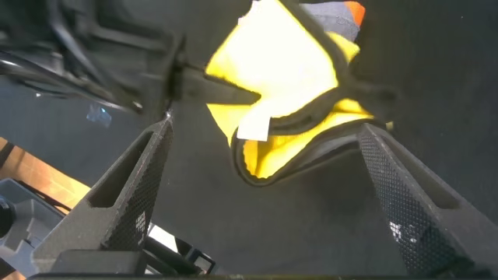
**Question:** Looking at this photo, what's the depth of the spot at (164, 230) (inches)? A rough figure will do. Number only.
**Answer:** 18

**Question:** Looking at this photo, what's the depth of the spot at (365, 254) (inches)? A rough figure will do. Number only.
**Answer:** 14

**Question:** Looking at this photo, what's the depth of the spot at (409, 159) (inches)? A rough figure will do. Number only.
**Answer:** 4

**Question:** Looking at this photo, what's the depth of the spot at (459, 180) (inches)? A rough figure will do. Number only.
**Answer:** 13

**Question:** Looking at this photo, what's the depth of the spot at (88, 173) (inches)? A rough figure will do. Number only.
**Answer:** 20

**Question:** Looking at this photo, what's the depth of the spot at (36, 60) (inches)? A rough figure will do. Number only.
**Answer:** 7

